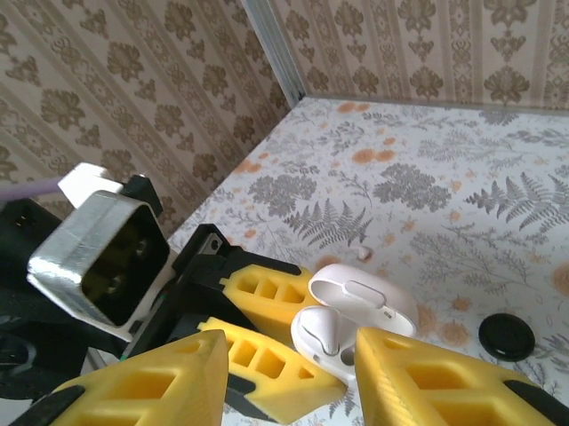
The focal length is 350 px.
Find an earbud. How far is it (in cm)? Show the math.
Location: (318, 321)
Opposite edges: (304, 330), (337, 331)
Apparent size = sqrt((337 - 304)^2 + (331 - 330)^2) = 33 px
Real size: about 1.3 cm
Distance = focal length * real size / apparent size = 350 * 1.3 / 33 = 13.8 cm
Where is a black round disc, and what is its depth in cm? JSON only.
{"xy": [507, 337], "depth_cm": 34.6}
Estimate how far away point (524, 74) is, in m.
0.55
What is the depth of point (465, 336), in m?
0.38
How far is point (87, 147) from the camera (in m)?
0.64
